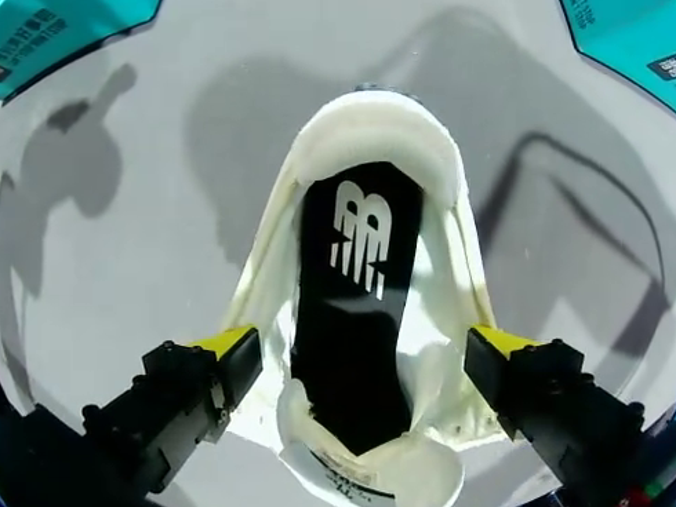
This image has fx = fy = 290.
- depth from camera for pixel (211, 318)
No need to be exact.
- 20 cm
- Measure how far pixel (444, 75) and pixel (271, 132) are from each other. No need to be exact.
- 13 cm
- How far does the camera sit from pixel (112, 258)? No need to be exact.
- 19 cm
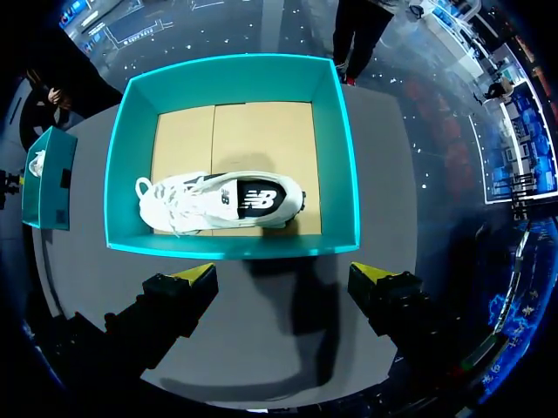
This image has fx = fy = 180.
- depth from camera for pixel (243, 144)
No need to be exact.
- 35 cm
- Measure how far pixel (296, 288) and pixel (221, 82) are from each other. No need to be exact.
- 42 cm
- How far does the camera sit from pixel (221, 82)? No need to be exact.
- 28 cm
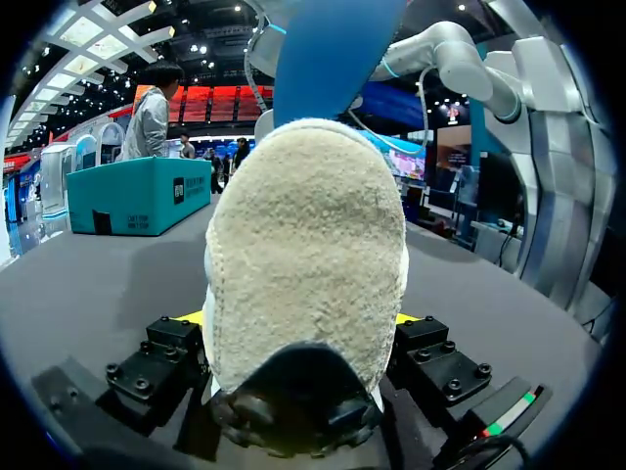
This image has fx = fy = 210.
- depth from camera for pixel (271, 410)
No need to be exact.
- 4 cm
- Measure how far pixel (403, 107) and pixel (464, 181) are from each other. No need to be exact.
- 170 cm
- How far does the camera sit from pixel (403, 107)? No need to be exact.
- 272 cm
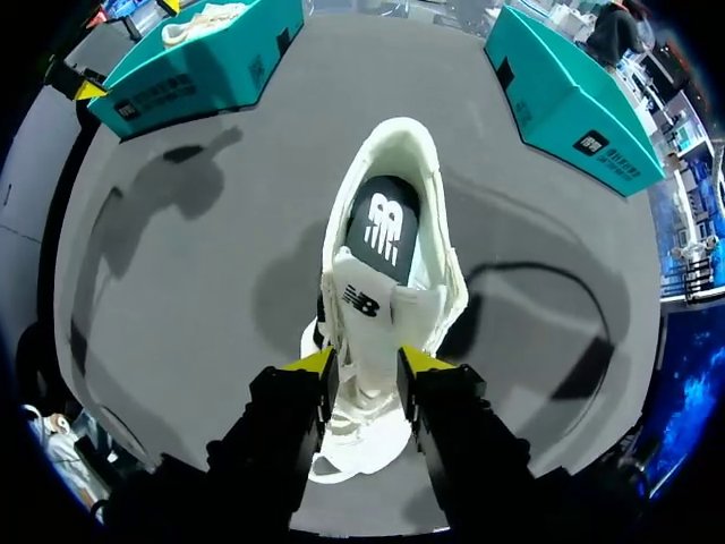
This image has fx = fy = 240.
- depth from camera for pixel (244, 161)
No need to be exact.
- 25 cm
- Measure how far pixel (375, 159) and pixel (521, 407) are from each other. No need to be exact.
- 32 cm
- How far does the camera sit from pixel (566, 300)? No need to be exact.
- 24 cm
